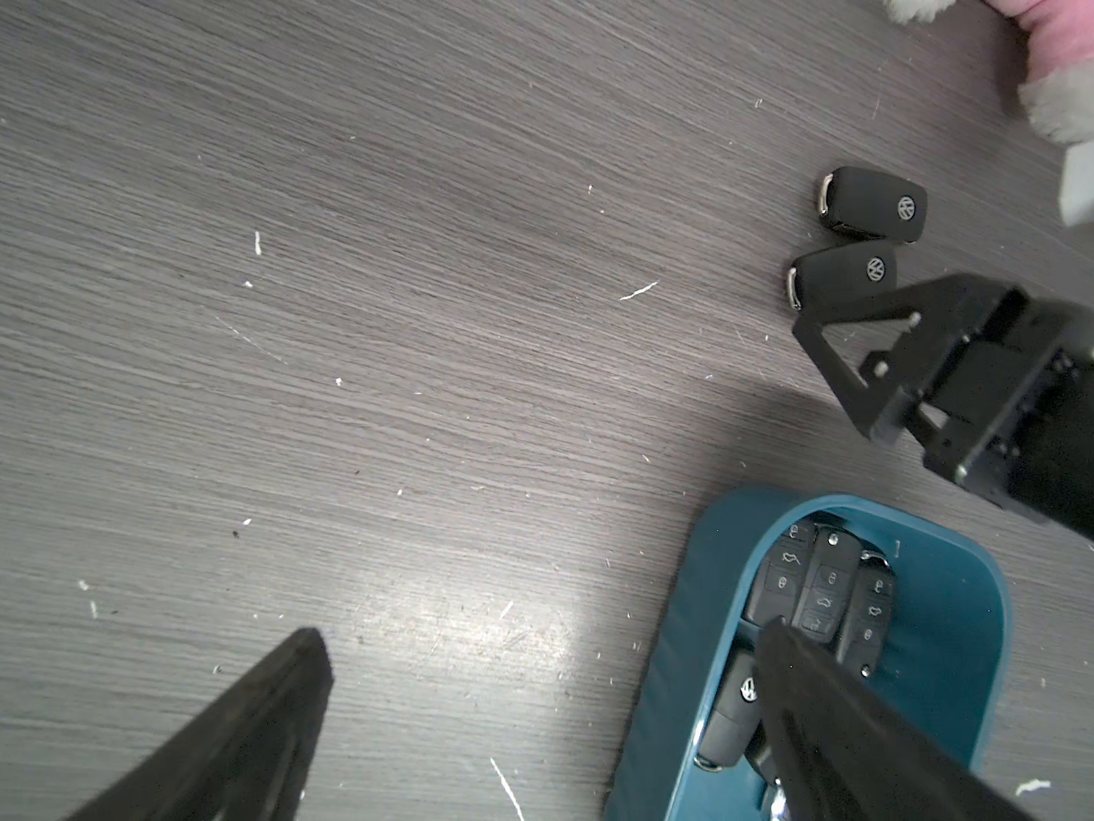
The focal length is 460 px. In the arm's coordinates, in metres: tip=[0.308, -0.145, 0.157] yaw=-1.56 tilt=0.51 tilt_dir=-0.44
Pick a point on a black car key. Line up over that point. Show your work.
Black car key: pixel (869, 203)
Where the gripper would land: (467, 500)
Gap right in the image ≈ 0.225 m
Gap up in the image ≈ 0.151 m
Image right, in the arm's axes = (cos(yaw), sin(yaw)) = (cos(-1.56), sin(-1.56)) = (0.011, -1.000)
Image up, in the arm's axes = (-sin(yaw), cos(yaw)) = (1.000, 0.011)
Move = gap right · image right + gap up · image up = 0.225 · (0.011, -1.000) + 0.151 · (1.000, 0.011) = (0.153, -0.223) m
Goal = tip + move = (0.308, -0.145) + (0.153, -0.223) = (0.461, -0.368) m
Length of the move = √(0.153² + (-0.223)²) = 0.270 m
Lined up already (within 0.02 m)? 0.270 ≥ 0.02, so no
